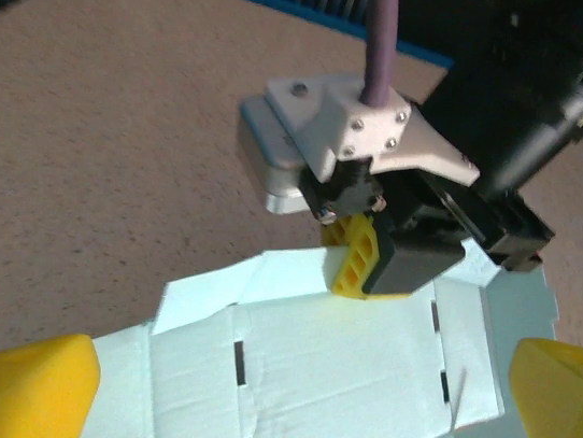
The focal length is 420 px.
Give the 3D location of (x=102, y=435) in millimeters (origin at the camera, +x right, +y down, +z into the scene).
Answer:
(-70, 80, 157)

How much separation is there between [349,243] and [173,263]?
0.490ft

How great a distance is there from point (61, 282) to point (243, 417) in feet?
0.527

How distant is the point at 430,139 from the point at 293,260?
0.084 metres

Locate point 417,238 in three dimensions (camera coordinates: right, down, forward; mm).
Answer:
(56, 9, 187)

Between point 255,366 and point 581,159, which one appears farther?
point 581,159

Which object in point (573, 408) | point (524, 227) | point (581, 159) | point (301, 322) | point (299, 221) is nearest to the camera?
point (573, 408)

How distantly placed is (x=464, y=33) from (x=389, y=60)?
22.67 inches

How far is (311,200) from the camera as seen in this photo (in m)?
0.132

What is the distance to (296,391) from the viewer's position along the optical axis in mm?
215

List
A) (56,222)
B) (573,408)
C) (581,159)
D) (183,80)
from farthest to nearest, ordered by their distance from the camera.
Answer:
(581,159)
(183,80)
(56,222)
(573,408)

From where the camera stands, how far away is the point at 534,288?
0.280m

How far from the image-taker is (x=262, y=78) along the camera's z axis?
0.465 metres

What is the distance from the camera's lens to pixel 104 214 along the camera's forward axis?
1.035 ft

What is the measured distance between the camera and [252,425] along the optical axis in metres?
0.198

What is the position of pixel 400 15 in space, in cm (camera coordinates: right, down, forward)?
(15.7, -29.1, 58.5)

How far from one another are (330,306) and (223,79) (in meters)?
0.306

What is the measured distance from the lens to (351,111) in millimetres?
104

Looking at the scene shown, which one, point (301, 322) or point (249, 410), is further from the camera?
point (301, 322)

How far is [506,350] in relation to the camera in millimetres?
288

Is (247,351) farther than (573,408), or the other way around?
(247,351)

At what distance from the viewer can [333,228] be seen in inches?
8.61

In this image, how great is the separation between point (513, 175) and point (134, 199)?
0.269m
